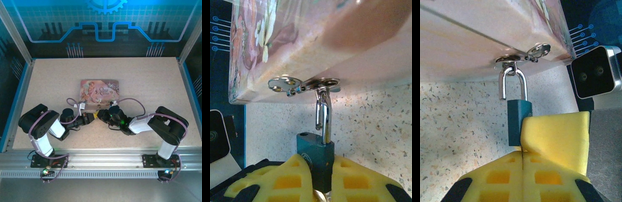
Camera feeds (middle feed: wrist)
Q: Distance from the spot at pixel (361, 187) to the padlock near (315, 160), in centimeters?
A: Around 2.5 centimeters
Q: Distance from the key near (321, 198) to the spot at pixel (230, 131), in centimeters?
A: Around 11.3 centimeters
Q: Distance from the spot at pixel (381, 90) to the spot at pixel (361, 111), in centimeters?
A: Around 2.5 centimeters
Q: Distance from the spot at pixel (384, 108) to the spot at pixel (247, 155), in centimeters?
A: Around 48.4 centimeters
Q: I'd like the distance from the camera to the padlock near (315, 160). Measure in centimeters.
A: Around 8.4 centimeters
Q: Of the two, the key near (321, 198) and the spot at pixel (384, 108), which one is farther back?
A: The spot at pixel (384, 108)
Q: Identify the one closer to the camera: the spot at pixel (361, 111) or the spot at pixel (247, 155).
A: The spot at pixel (361, 111)
